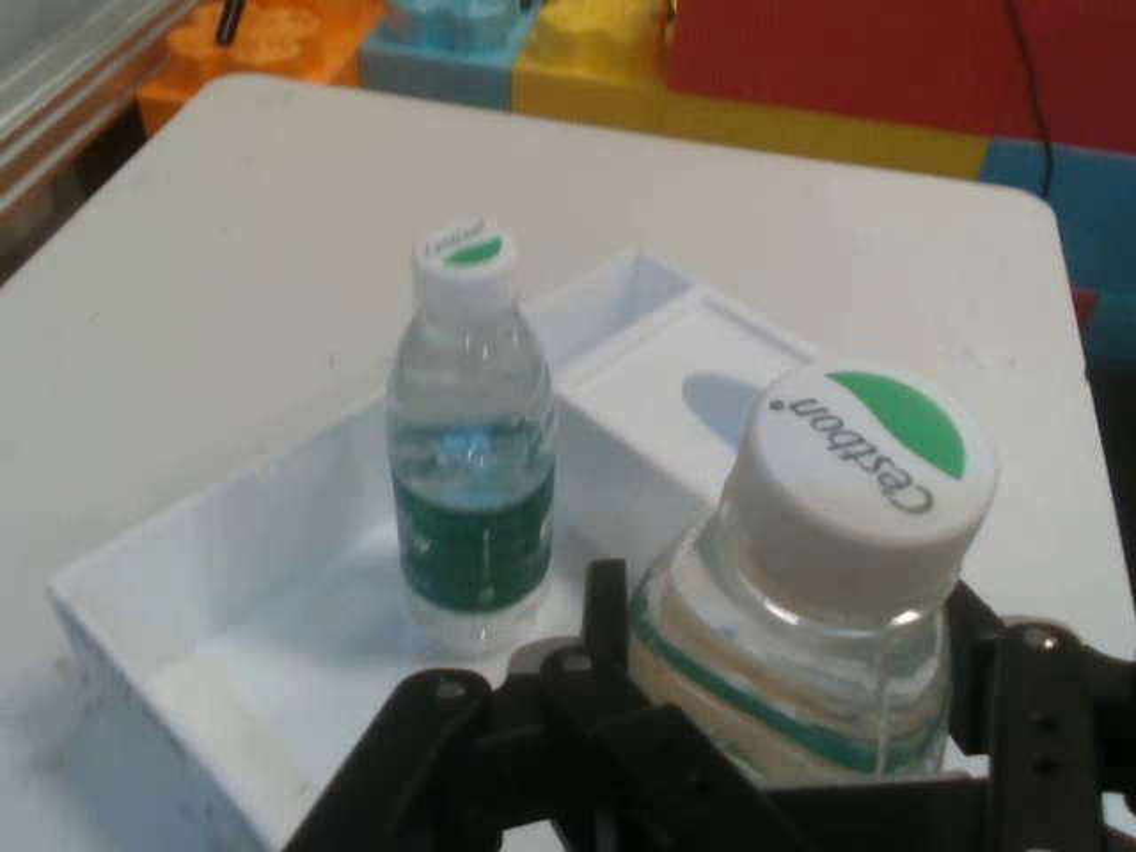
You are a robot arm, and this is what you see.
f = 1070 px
Operator: I'm about to grab the bottle @ <471, 412>. How wide is it?
Robot: About 0.056 metres.
Operator: How far off is the bottle @ <471, 412> from whoever took this picture?
Robot: About 0.347 metres.
